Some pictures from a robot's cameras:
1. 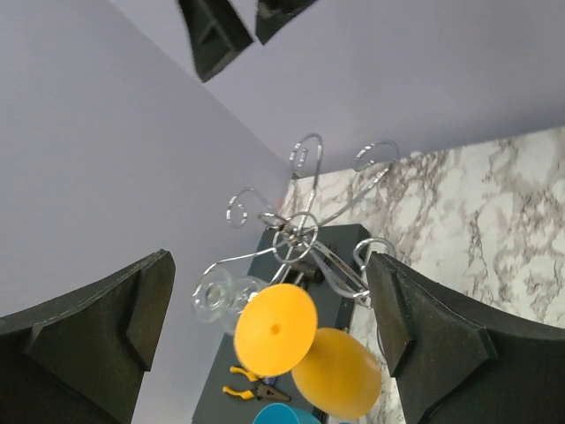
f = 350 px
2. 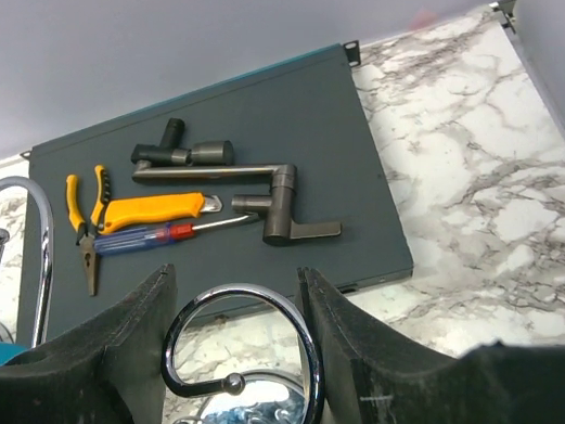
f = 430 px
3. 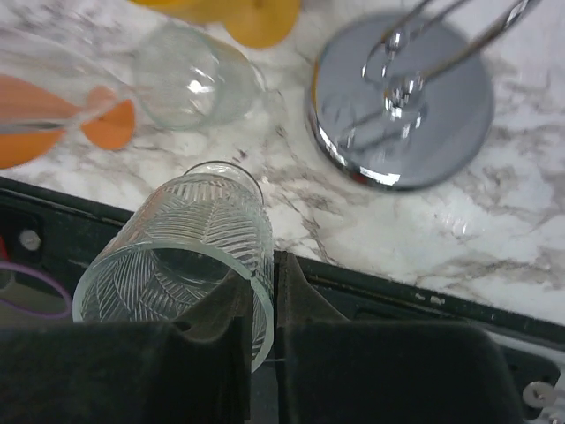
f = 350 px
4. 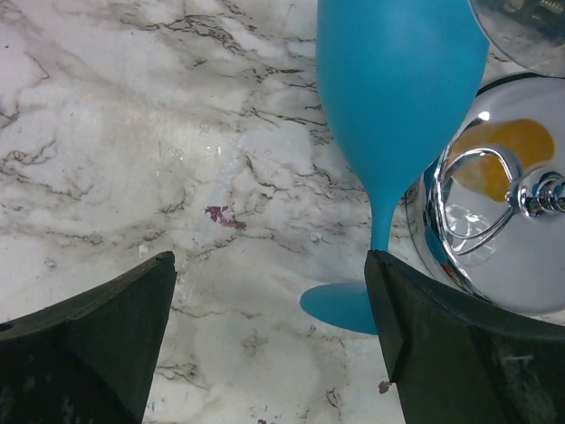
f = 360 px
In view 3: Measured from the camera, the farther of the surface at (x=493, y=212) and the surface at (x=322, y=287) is the surface at (x=322, y=287).
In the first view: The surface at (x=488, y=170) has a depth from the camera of 609 mm.
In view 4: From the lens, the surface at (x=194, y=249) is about 209 mm away.
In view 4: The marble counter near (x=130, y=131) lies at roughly 202 mm from the camera.
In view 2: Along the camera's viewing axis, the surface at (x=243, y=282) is 439 mm out.
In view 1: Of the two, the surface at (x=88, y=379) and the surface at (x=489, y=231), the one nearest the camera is the surface at (x=88, y=379).
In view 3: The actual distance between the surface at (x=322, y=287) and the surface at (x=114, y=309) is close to 268 mm.
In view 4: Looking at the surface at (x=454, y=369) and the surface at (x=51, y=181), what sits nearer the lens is the surface at (x=454, y=369).
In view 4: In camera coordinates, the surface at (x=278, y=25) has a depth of 205 mm.
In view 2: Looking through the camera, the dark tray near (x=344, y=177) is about 448 mm away.
